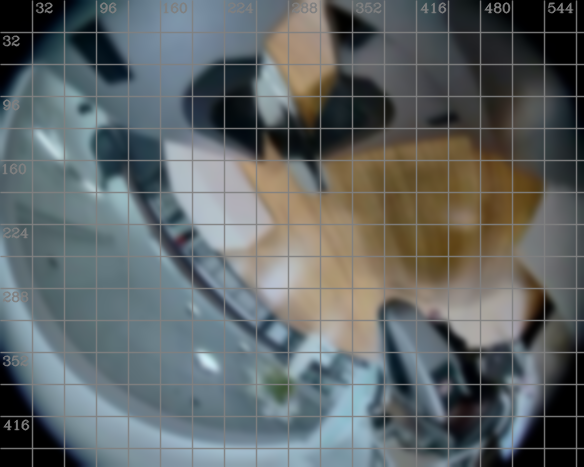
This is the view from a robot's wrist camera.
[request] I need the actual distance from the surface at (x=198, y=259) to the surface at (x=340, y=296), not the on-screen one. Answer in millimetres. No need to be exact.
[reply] about 6277 millimeters
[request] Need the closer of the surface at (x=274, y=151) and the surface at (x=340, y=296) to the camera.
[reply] the surface at (x=274, y=151)
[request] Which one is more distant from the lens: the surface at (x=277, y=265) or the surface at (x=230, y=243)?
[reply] the surface at (x=277, y=265)
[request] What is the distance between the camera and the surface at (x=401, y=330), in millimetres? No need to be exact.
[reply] about 71 millimeters
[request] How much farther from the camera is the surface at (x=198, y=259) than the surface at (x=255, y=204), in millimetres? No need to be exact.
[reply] about 4843 millimeters
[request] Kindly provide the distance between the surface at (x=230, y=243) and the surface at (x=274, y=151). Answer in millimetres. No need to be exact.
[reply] about 155 millimeters
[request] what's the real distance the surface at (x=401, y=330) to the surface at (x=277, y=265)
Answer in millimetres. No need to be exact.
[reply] about 260 millimeters
